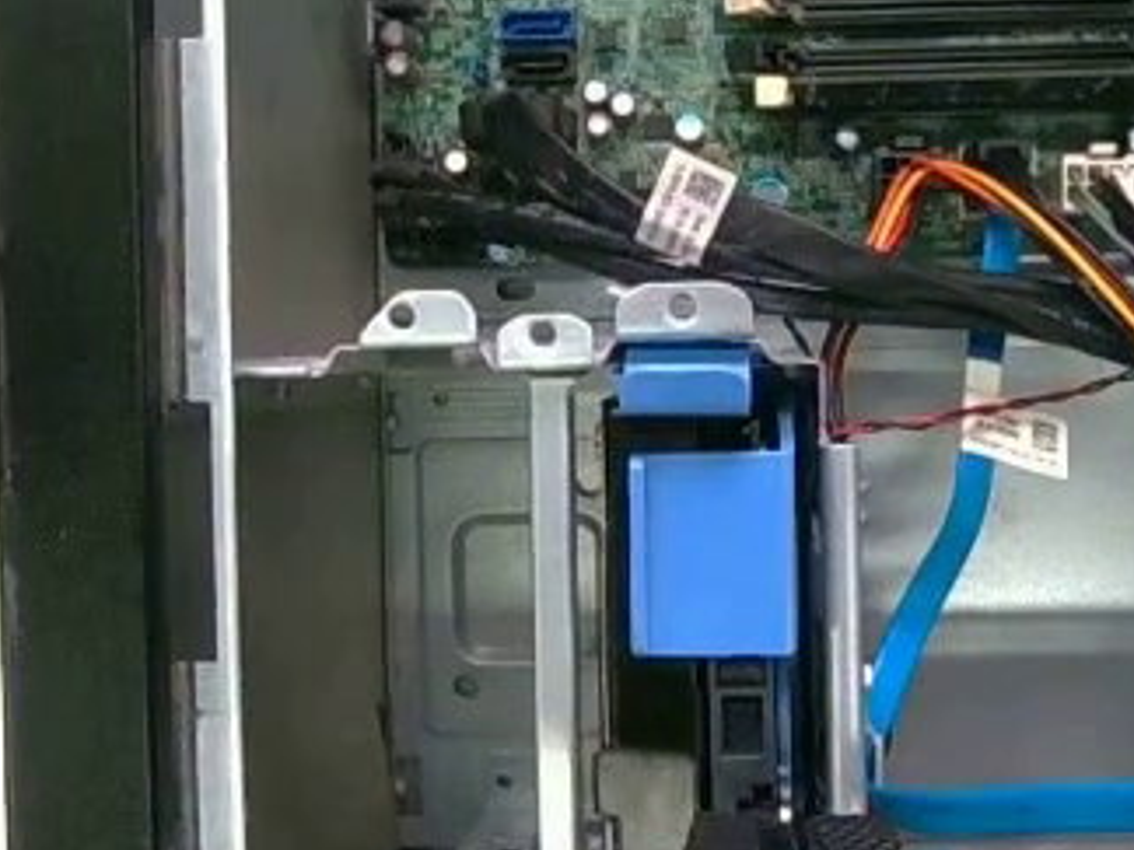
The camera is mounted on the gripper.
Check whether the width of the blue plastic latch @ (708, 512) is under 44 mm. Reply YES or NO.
YES
